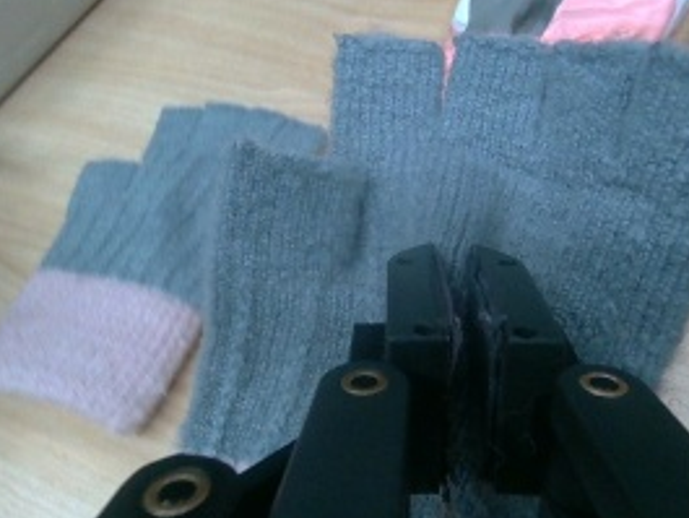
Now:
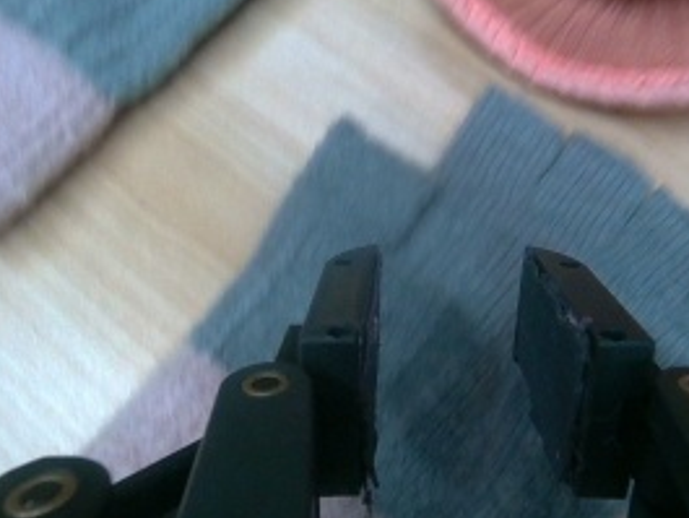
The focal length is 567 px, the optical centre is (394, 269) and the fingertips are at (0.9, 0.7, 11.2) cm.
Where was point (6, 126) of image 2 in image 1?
[141, 347]
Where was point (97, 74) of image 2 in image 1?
[188, 296]
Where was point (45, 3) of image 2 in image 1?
[143, 261]
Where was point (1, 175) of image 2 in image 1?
[146, 380]
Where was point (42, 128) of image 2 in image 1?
[164, 342]
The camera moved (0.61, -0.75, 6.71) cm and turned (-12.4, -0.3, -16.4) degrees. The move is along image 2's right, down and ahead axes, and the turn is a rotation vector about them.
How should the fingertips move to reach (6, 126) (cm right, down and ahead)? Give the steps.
In image 1: (141, 347)
Lens distortion: small
Without the rotation = (141, 347) rotated by (12.4, 0.3, 16.4) degrees = (148, 151)
Parallax in x = 148 - 6 = 142 px
Pixels from centre = 148 - 394 = -246 px
Depth = (focal length * move right - pixels from centre * move ahead) / parallax = (567 * 0.61 - (-246) * 6.71) / 142 = (345.87 - (-1650.66)) / 142 = 1996.53 / 142 = 14.1 cm
Right of the camera = (x - centre x) * depth / focal length = (6 - 394) * 14.1 / 567 = -9.6 cm
Down from the camera = (y - centre y) * depth / focal length = (126 - 269) * 14.1 / 567 = -3.6 cm
Offset = (right, down, depth) - fingertips = (-9.6, -3.6, 14.1) - (0.9, 0.7, 11.2) = (-10.5, -4.3, 2.9) cm
Between the fingers? no
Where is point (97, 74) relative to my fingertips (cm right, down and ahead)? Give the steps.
In image 1: (188, 296)
Lens distortion: small
Without the rotation = (188, 296) rotated by (12.4, 0.3, 16.4) degrees = (205, 113)
Parallax in x = 205 - 97 = 108 px
Pixels from centre = 205 - 394 = -189 px
Depth = (focal length * move right - pixels from centre * move ahead) / parallax = (567 * 0.61 - (-189) * 6.71) / 108 = (345.87 - (-1268.19)) / 108 = 1614.06 / 108 = 14.9 cm
Right of the camera = (x - centre x) * depth / focal length = (97 - 394) * 14.9 / 567 = -7.8 cm
Down from the camera = (y - centre y) * depth / focal length = (74 - 269) * 14.9 / 567 = -5.1 cm
Offset = (right, down, depth) - fingertips = (-7.8, -5.1, 14.9) - (0.9, 0.7, 11.2) = (-8.7, -5.8, 3.7) cm
Between the fingers? no
